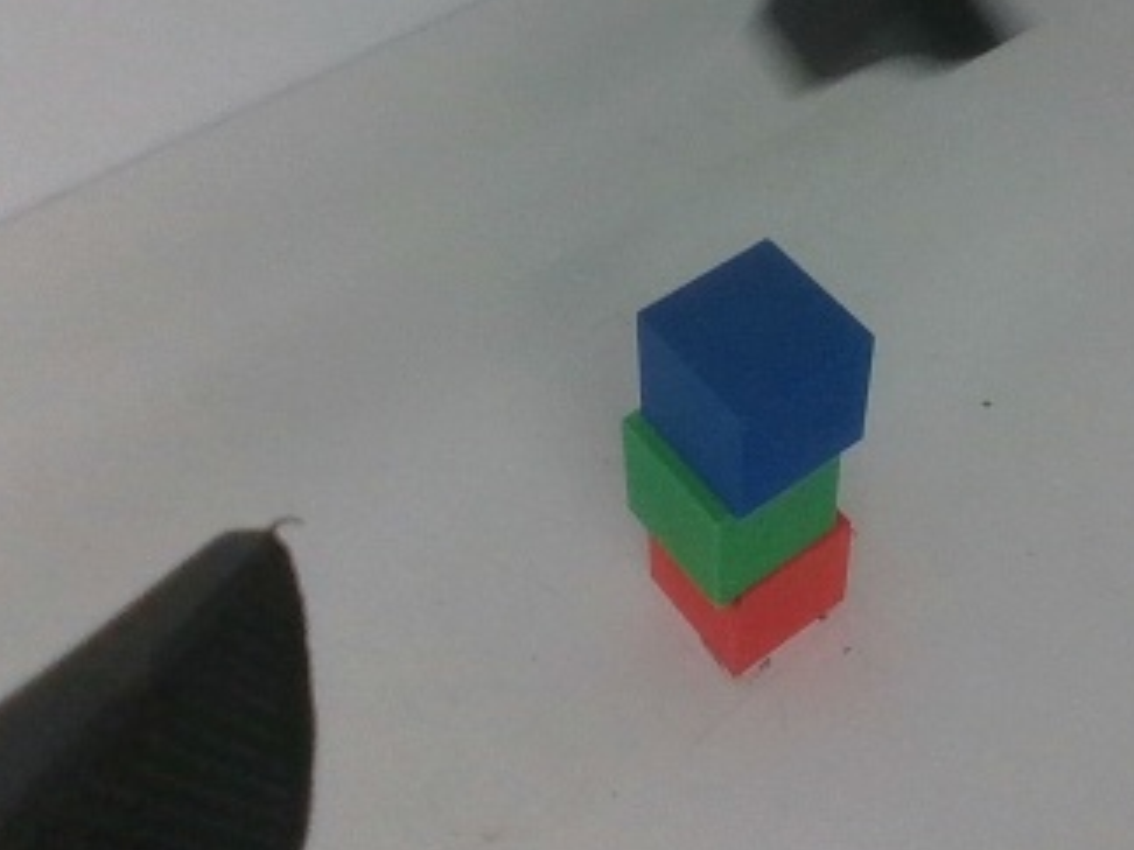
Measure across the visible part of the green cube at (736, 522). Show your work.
Actual size ≈ 6.3 cm
Edge pixels: (629, 497), (816, 541)
Size in pixels = sqrt((816 - 629)^2 + (541 - 497)^2) = 192 px
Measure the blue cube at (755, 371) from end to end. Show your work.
Actual size ≈ 6.8 cm
Edge pixels: (693, 281), (820, 465)
Size in pixels = sqrt((820 - 693)^2 + (465 - 281)^2) = 224 px
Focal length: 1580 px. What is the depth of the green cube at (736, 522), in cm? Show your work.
Depth = focal length * actual size / size in pixels = 1580 * 6.3 / 192 = 51.8 cm
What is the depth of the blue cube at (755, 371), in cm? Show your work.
Depth = focal length * actual size / size in pixels = 1580 * 6.8 / 224 = 48.0 cm
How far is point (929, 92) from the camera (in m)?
0.766
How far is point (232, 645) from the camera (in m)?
0.103
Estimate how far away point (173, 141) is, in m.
0.745
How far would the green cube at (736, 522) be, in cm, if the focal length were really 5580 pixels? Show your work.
Depth = focal length * actual size / size in pixels = 5580 * 6.3 / 192 = 183.1 cm
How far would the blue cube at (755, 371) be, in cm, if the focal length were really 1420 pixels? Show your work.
Depth = focal length * actual size / size in pixels = 1420 * 6.8 / 224 = 43.1 cm
